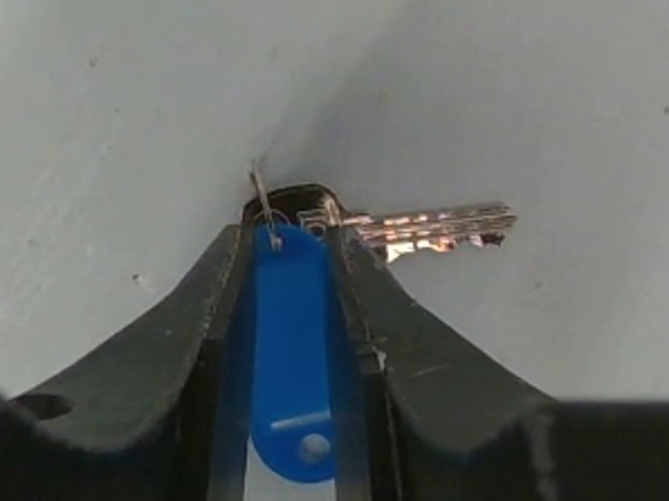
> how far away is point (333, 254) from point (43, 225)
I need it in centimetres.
Approximately 6.3 centimeters
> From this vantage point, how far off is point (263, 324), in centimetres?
Approximately 16.2 centimeters
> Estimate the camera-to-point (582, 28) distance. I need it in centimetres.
Approximately 17.3 centimeters
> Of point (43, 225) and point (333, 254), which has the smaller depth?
Point (333, 254)
